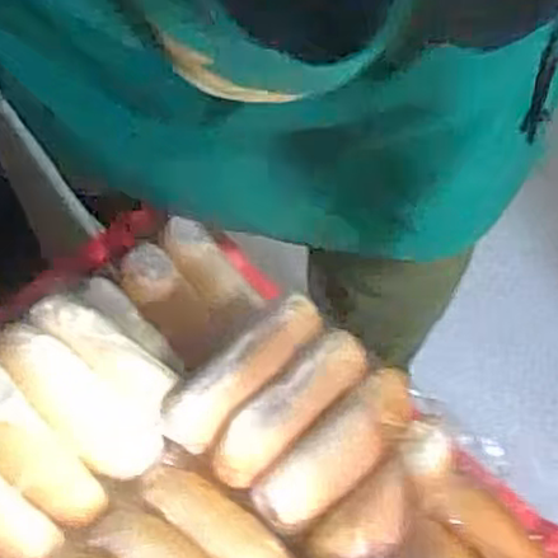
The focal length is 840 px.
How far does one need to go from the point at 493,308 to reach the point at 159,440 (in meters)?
0.594

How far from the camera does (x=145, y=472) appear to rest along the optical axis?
55.5cm

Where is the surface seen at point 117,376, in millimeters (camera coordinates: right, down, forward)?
(-108, 68, 565)

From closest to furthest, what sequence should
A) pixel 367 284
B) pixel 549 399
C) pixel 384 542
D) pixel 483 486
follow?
pixel 384 542 → pixel 483 486 → pixel 367 284 → pixel 549 399

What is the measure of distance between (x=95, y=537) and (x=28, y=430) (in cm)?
8.5

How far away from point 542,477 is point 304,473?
569 millimetres

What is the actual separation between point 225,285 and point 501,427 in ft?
1.664

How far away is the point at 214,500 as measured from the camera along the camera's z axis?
54.1cm

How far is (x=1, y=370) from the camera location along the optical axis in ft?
1.853

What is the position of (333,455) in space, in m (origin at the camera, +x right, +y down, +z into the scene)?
(0.036, 0.117, 0.540)

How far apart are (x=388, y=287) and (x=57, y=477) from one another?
37.8cm

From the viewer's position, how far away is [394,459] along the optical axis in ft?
1.761

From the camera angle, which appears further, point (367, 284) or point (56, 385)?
point (367, 284)

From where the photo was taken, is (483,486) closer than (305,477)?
No

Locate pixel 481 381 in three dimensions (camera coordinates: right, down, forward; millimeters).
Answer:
(251, 131, 1038)

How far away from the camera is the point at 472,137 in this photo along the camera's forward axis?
1.799ft

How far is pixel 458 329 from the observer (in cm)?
105.3

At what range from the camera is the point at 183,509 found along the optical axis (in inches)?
21.05

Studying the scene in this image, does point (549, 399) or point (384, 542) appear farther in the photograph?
point (549, 399)

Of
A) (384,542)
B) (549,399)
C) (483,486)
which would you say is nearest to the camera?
(384,542)

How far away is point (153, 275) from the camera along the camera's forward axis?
26.23 inches

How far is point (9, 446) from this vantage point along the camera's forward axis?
0.540 meters

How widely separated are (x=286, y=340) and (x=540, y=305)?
1.794 feet
